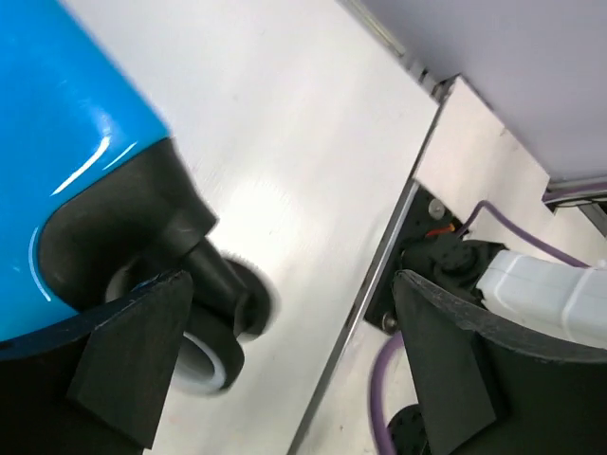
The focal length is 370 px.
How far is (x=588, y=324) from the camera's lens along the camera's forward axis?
268 mm

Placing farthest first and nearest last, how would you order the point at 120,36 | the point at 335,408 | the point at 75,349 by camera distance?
the point at 335,408, the point at 120,36, the point at 75,349

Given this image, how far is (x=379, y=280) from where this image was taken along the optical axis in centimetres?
46.7

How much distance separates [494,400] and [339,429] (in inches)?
16.78

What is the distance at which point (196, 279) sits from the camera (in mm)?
151

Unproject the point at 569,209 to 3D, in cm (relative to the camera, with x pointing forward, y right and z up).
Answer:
(71.3, 51.1, 4.4)

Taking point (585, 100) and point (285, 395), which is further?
point (585, 100)

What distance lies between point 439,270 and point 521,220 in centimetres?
33.3

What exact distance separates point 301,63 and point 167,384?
0.390 metres

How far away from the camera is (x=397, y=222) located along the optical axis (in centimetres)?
48.1

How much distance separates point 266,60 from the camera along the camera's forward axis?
402mm

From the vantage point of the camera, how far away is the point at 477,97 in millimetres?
576

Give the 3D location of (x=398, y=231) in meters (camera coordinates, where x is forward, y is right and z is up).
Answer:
(0.479, 0.120, 0.001)

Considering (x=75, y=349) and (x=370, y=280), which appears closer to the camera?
(x=75, y=349)

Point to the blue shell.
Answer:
(66,123)

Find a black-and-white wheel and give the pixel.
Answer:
[212, 332]

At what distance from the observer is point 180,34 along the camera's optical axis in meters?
0.360

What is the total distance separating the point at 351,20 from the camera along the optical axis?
46.2 centimetres

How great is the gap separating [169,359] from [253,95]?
32.8 cm
